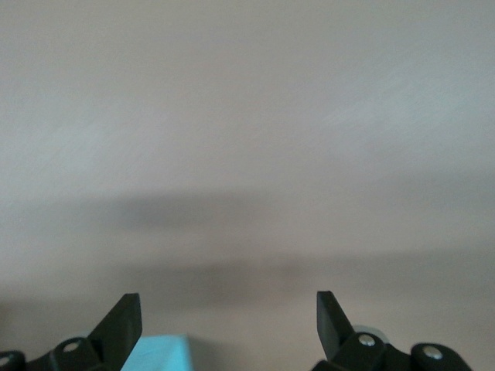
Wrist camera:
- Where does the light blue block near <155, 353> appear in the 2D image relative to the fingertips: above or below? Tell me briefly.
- The light blue block near <155, 353> appears below the fingertips in the 2D image.
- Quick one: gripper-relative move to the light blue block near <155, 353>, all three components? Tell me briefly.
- The light blue block near <155, 353> is 69mm left, 95mm down and 83mm forward.
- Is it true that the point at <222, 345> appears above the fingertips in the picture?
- No.
